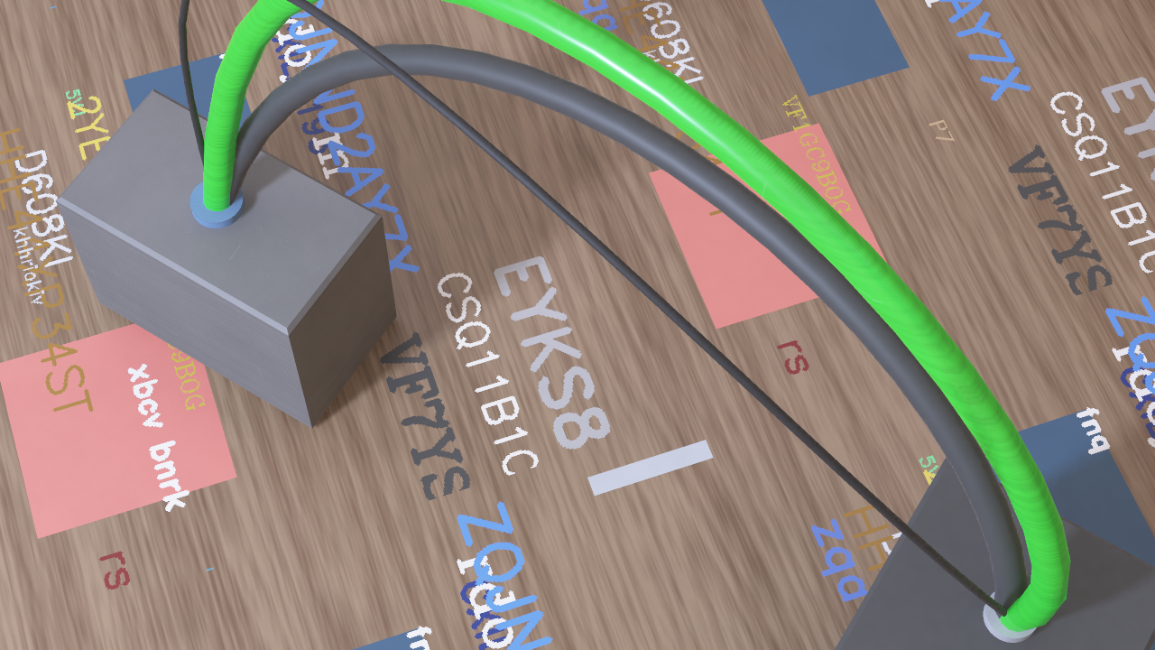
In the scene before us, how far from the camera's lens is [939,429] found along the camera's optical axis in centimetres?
68.5

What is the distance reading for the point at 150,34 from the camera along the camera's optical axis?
1.017 metres

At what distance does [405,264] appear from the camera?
955 millimetres

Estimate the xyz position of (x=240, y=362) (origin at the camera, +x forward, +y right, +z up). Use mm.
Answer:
(892, -155, -17)

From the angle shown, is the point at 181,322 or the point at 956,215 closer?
the point at 181,322

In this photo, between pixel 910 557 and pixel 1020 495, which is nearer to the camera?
pixel 1020 495

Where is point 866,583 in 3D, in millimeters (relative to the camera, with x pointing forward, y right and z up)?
(881, 132, -118)

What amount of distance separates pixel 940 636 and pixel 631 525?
198 millimetres

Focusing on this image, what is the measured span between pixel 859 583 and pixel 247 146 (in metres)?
0.336

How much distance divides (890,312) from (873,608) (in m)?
0.157

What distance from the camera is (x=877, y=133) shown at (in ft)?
3.266

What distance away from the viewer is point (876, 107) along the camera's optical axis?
1003 mm

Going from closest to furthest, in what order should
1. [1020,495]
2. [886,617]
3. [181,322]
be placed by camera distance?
[1020,495] → [886,617] → [181,322]

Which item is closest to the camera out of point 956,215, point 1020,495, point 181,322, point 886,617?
point 1020,495

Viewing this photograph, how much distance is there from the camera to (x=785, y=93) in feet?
3.300

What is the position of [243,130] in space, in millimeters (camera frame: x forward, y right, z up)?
(818, -141, 82)

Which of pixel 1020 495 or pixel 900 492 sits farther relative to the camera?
pixel 900 492

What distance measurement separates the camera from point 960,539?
0.751 m

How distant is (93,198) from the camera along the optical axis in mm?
855

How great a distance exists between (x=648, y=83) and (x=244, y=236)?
0.918 ft

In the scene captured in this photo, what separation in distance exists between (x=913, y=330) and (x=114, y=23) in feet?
1.812

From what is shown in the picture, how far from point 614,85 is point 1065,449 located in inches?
11.59

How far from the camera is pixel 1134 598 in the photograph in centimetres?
74.0
